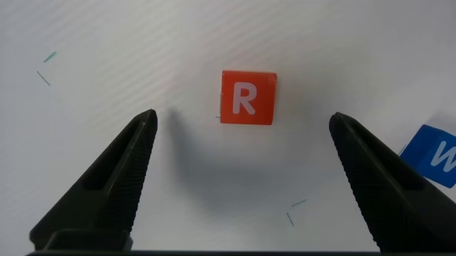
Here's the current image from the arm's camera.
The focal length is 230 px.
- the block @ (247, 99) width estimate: 3cm.
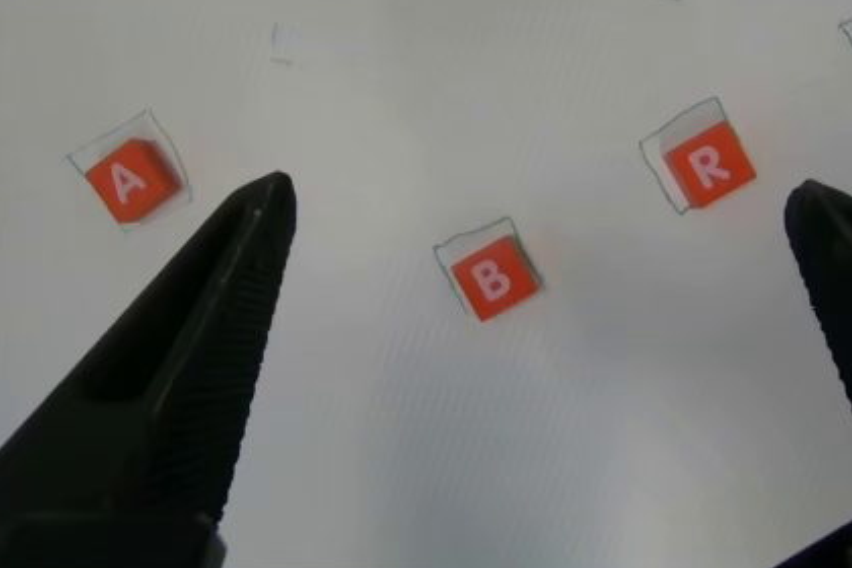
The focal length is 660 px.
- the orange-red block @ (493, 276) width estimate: 3cm.
